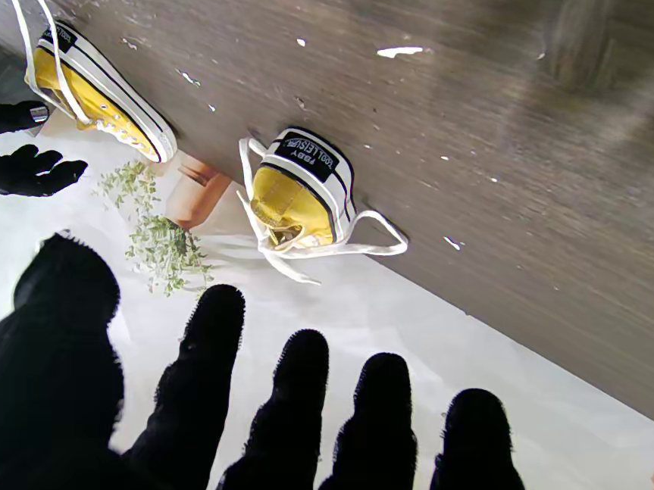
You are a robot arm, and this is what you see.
Input: How far does the camera sit from the spot at (490, 302)?
Output: around 440 millimetres
Input: Looking at this photo, what's the depth of the spot at (152, 318)?
Output: around 586 millimetres
Input: How far from the camera would you say the spot at (618, 145) is?
Output: around 158 millimetres
Input: Tell me by how much the spot at (247, 254) is farther from the camera than the spot at (339, 223).
Output: around 270 millimetres
Input: How far is the spot at (276, 9) from where the picture was taken?
Output: around 188 millimetres
Input: Now find how far the spot at (490, 302) is from the spot at (276, 9).
Output: around 351 millimetres
Input: Looking at this photo, what's the depth of the spot at (170, 274)?
Output: around 599 millimetres
Input: Straight-line distance, the spot at (339, 223) to the spot at (618, 145)?
Output: around 185 millimetres
